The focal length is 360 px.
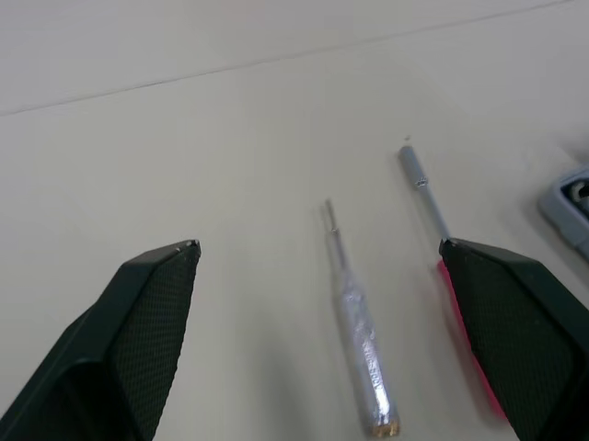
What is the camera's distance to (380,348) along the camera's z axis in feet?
0.597

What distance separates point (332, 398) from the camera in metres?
0.169

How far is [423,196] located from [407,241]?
3.9 centimetres

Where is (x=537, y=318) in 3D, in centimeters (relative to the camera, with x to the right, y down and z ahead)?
(4.4, 1.7, 6.3)

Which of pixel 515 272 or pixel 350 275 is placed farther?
pixel 350 275

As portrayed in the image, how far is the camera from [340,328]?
18.8 cm

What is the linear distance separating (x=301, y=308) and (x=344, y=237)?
0.172ft

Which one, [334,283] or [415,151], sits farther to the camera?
[415,151]

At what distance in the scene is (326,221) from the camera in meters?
0.224

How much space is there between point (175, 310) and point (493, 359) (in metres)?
0.072

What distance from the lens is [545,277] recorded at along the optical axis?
6.9 cm

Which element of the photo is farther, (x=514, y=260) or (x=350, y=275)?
(x=350, y=275)

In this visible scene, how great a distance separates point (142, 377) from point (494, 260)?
2.98 inches

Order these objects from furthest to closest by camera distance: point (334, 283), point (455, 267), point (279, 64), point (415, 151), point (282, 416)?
point (279, 64)
point (415, 151)
point (334, 283)
point (282, 416)
point (455, 267)

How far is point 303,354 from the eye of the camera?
179 mm

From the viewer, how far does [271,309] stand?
190 millimetres

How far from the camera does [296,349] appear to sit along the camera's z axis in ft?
0.592

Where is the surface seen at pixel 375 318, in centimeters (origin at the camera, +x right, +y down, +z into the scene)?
(4.5, 5.1, 19.0)

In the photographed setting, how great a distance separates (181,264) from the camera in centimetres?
8.9

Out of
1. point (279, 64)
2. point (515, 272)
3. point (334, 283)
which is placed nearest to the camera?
point (515, 272)

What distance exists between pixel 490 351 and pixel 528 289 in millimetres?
20

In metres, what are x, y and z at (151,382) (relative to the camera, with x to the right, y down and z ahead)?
(-0.027, 0.032, 0.070)

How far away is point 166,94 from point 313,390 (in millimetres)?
248
